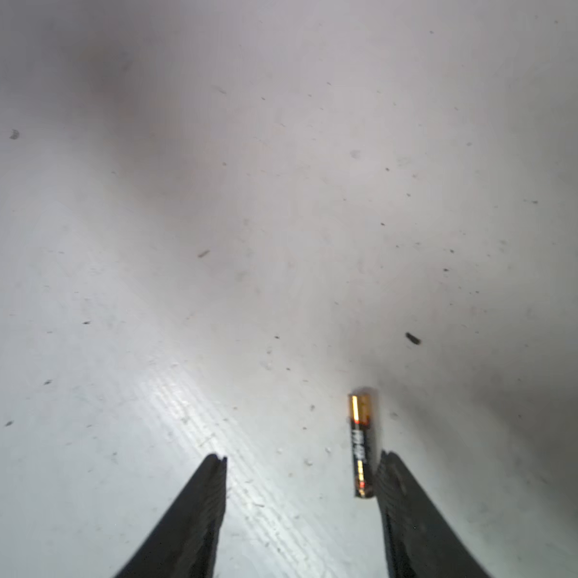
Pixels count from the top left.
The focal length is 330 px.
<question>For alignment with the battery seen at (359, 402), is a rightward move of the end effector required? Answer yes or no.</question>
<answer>Yes</answer>
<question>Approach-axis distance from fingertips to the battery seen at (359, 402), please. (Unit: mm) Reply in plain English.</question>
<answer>The gripper's remaining advance to be level with the battery seen at (359, 402) is 55 mm.</answer>
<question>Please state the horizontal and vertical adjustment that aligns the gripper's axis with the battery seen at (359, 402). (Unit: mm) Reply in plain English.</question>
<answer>The in-plane displacement from the gripper axis to the battery seen at (359, 402) amounts to 30 mm right and 32 mm down.</answer>
